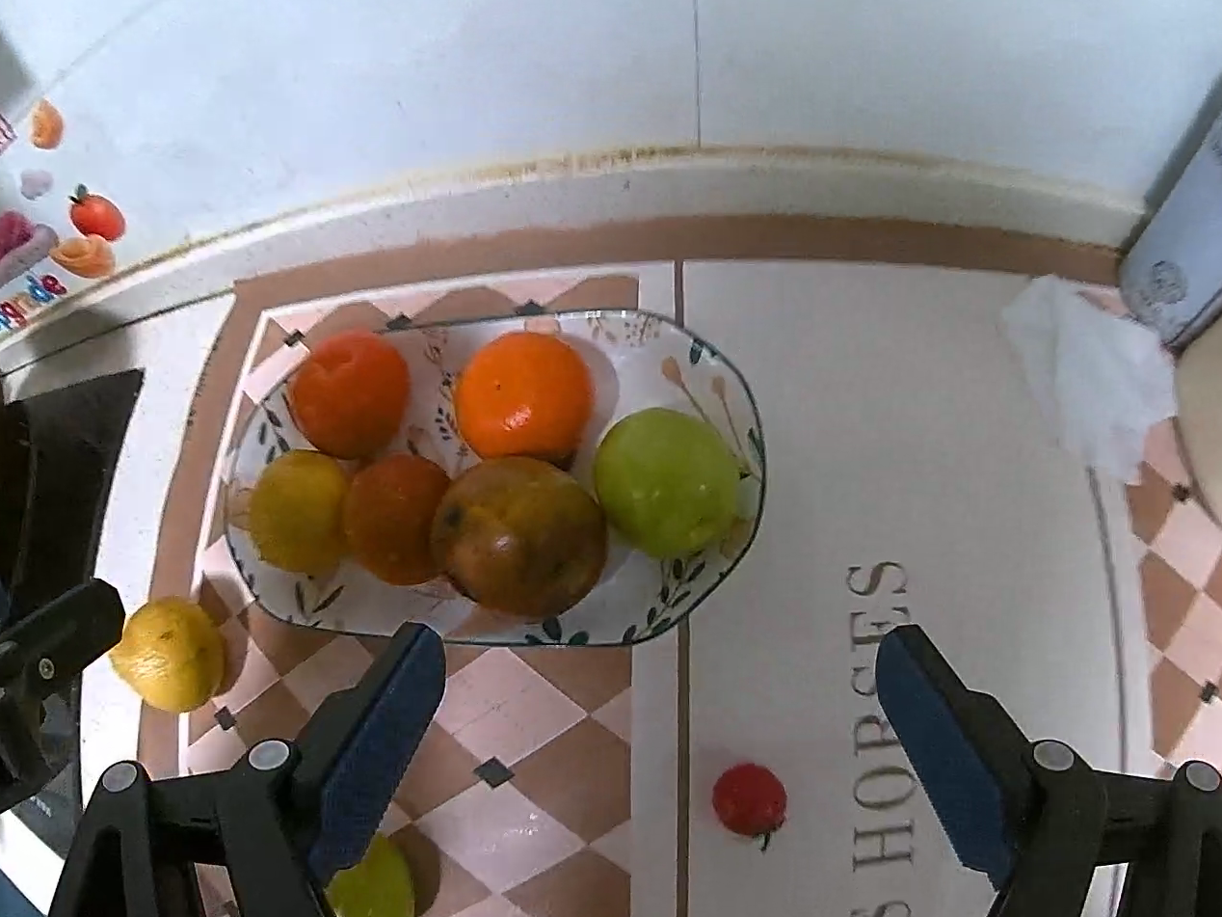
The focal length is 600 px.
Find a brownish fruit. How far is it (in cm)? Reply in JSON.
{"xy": [518, 537], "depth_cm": 19.9}
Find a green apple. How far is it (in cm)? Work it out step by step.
Pixel: (668, 481)
Opposite edges: (638, 412), (699, 554)
Span in the image = sqrt((699 - 638)^2 + (554 - 412)^2) = 155 px
Actual span ≈ 5.9 cm
Depth = focal length * actual span / span in the image = 600 * 5.9 / 155 = 22.8 cm
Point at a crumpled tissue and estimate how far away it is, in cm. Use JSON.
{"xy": [1087, 383], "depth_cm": 27.2}
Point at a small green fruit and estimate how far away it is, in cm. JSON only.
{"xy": [371, 894], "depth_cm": 17.5}
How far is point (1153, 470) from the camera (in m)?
0.26
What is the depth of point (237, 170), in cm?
27.2
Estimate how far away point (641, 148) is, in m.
0.30
